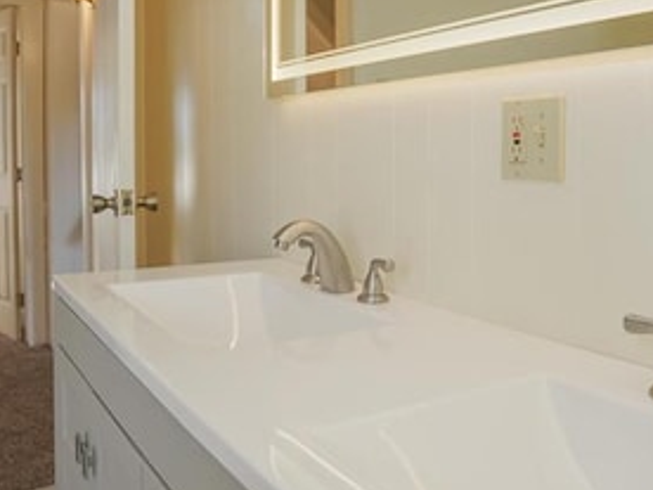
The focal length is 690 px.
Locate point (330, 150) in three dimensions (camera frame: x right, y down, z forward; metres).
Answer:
(0.01, -0.19, 1.36)

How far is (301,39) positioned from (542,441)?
100 centimetres

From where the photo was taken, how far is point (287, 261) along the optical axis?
5.09 feet

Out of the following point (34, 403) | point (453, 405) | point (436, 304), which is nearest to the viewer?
point (453, 405)

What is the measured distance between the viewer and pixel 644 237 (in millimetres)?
738

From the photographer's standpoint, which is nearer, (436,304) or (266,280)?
(436,304)

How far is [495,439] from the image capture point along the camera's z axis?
69 cm

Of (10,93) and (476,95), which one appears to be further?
(10,93)

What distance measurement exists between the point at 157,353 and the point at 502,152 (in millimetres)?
511

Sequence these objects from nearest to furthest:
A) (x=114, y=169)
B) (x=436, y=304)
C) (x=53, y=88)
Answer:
(x=436, y=304) → (x=114, y=169) → (x=53, y=88)

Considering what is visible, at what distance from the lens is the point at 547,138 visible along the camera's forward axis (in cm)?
85

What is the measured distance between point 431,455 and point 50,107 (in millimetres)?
3811

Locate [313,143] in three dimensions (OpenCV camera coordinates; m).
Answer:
(-0.02, -0.21, 1.43)

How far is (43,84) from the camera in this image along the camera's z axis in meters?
3.99

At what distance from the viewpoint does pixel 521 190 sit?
2.96 ft

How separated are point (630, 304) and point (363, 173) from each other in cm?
60

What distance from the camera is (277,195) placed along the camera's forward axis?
1581 millimetres

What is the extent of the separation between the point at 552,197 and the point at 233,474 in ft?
1.65

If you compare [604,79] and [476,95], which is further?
[476,95]

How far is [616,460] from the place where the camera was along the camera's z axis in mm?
654

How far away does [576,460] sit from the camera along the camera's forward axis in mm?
685

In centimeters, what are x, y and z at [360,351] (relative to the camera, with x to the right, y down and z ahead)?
(5, 13, 87)

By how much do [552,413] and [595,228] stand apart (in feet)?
0.74
